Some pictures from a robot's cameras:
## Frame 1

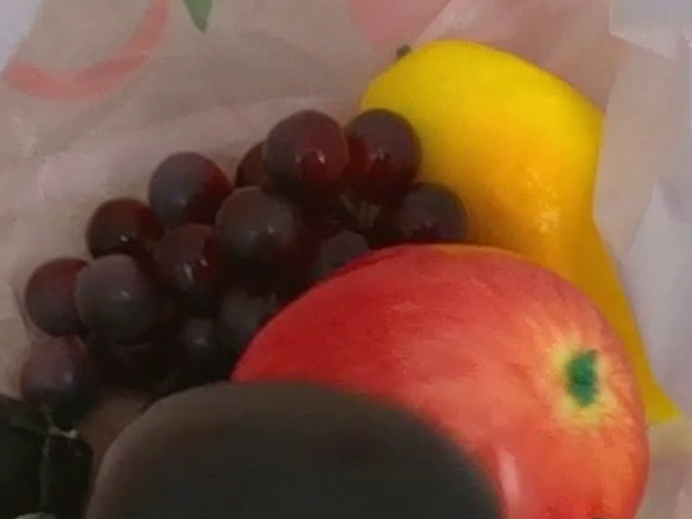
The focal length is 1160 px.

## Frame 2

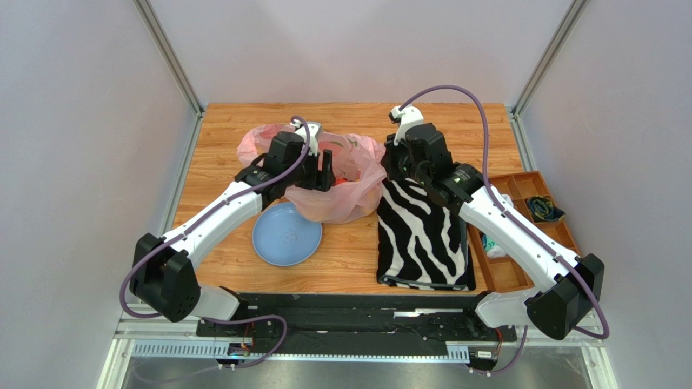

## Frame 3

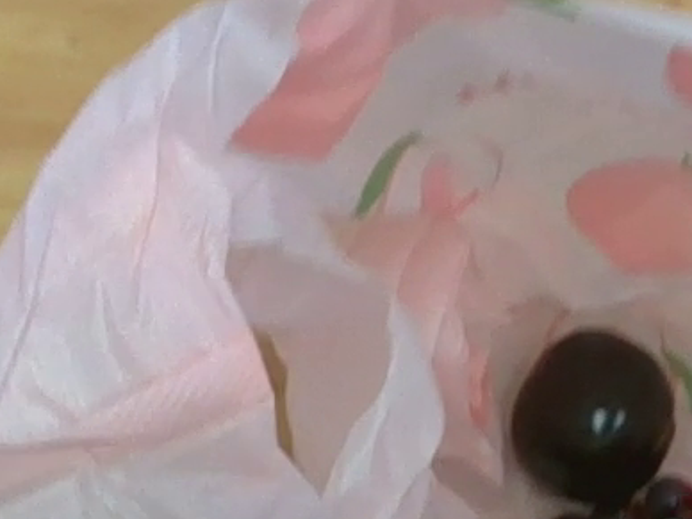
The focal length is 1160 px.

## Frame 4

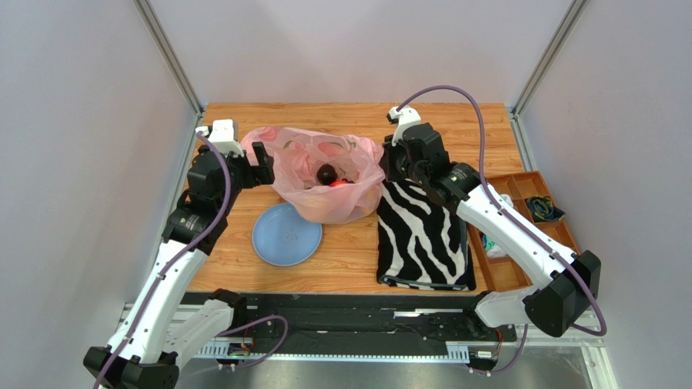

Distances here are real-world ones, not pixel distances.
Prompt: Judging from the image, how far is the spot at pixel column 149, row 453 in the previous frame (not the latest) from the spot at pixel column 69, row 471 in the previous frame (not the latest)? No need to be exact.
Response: approx. 14 mm

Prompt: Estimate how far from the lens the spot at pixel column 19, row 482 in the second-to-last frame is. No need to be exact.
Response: approx. 188 mm

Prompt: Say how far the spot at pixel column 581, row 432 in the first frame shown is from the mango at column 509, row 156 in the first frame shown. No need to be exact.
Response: approx. 95 mm

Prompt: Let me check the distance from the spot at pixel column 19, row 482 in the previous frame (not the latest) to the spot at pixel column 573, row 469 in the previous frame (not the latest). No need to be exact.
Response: approx. 289 mm

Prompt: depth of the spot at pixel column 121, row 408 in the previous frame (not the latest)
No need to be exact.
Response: approx. 194 mm

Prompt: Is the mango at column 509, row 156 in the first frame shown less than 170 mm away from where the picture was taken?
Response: no

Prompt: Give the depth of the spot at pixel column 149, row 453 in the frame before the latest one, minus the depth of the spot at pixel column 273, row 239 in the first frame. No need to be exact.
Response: -74 mm

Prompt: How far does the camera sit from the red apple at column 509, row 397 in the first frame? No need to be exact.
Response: approx. 205 mm

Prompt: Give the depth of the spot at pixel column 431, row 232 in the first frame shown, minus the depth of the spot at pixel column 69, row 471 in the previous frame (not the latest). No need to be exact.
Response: 89 mm

